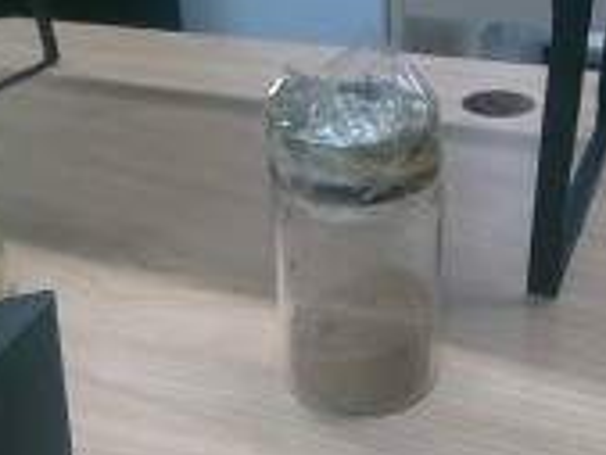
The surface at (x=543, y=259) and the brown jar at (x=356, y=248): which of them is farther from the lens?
The surface at (x=543, y=259).
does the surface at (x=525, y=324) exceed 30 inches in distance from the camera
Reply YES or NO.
NO.
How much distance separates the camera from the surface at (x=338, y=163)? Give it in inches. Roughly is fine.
10 inches.
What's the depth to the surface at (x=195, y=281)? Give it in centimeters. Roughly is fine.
41 centimeters.
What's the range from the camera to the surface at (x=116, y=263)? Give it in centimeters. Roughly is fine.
43 centimeters.
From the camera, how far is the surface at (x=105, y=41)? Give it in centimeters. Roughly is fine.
82 centimeters.
